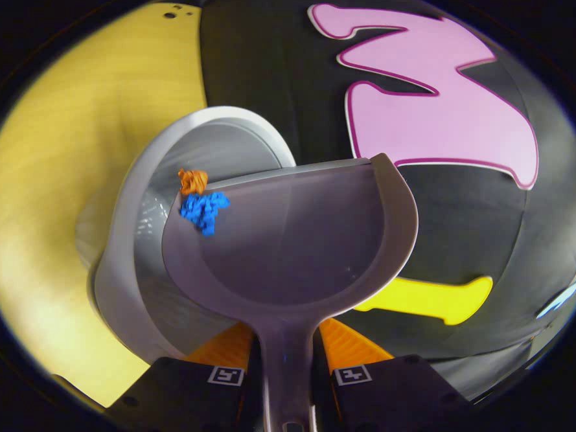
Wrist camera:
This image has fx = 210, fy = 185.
Input: How much distance separates the camera from the pale lilac dustpan @ (289,239)?
Output: 0.171 meters
Input: Can you tell if pixel (330,175) is closer to the camera than pixel (363,243)?
Output: no
Input: What depth would a depth sensor at the camera report for pixel (250,337)?
Output: 0.098 meters
Input: Depth-wise, which is further back, pixel (448,219) or pixel (319,245)?
Output: pixel (448,219)
Input: Please identify which of pixel (409,160) and pixel (313,267) is nearest the camera.
Output: pixel (313,267)
Input: Estimate the real-world distance between the pale lilac dustpan @ (289,239) and pixel (250,337).
Output: 0.095 meters
